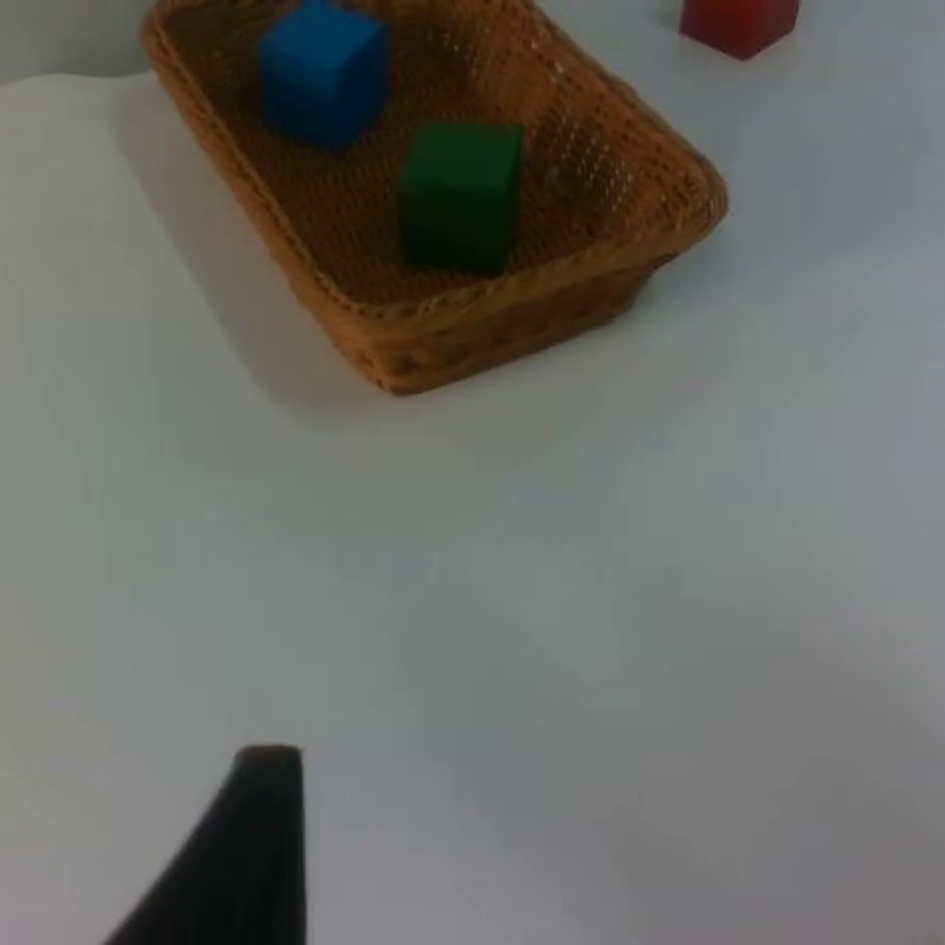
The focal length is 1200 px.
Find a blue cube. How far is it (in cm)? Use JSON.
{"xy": [321, 58], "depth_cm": 61.5}
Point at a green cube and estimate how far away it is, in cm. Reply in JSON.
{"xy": [461, 172], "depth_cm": 54.9}
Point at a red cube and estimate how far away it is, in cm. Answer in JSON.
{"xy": [737, 28], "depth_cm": 70.1}
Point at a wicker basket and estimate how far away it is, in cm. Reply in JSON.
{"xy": [619, 195], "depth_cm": 58.3}
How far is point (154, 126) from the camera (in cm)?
68.9
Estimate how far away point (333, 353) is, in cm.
56.7
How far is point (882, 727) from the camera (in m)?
0.436
